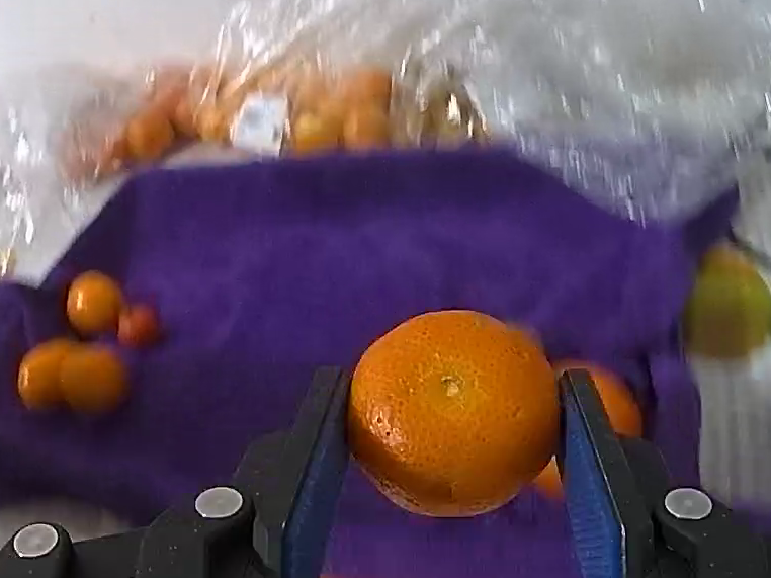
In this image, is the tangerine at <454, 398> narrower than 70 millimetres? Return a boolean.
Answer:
true
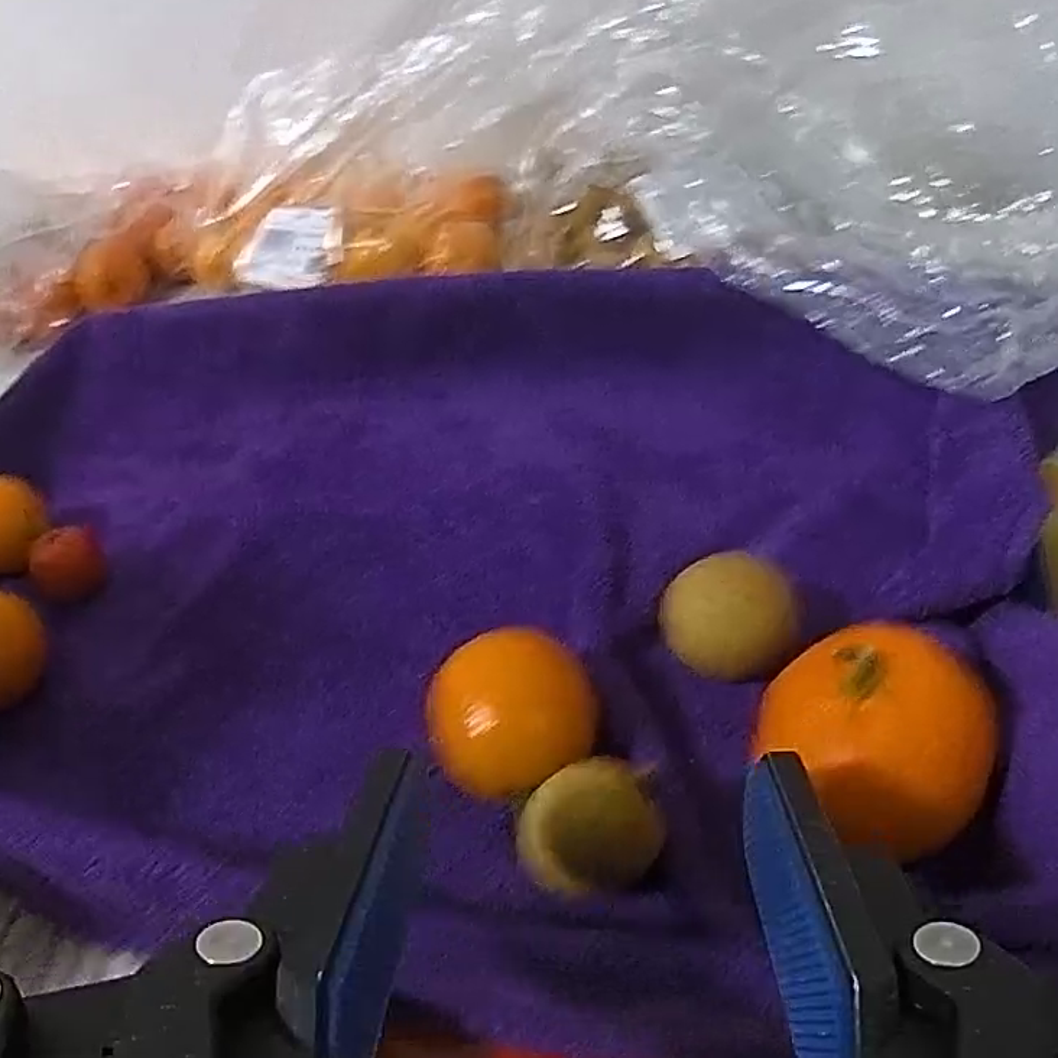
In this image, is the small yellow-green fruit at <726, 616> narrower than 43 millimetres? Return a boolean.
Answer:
true
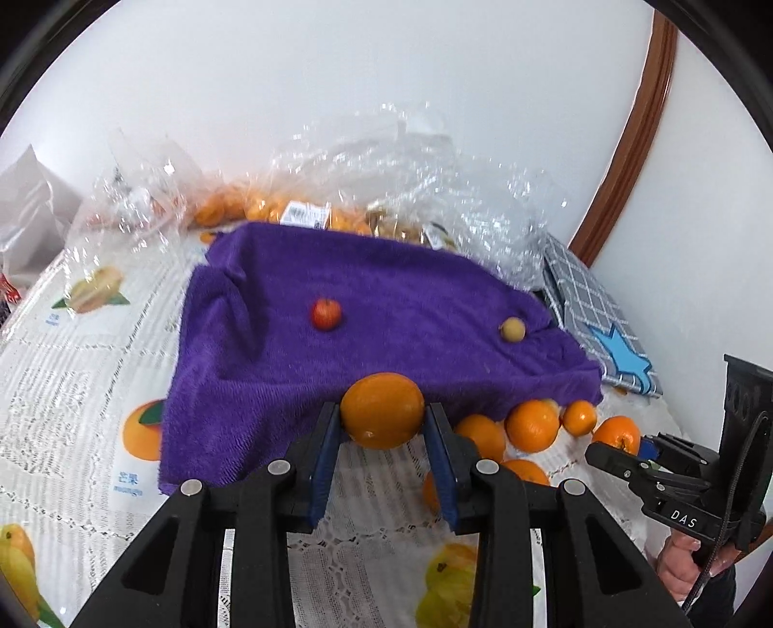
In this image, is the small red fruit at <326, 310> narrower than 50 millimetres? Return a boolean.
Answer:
true
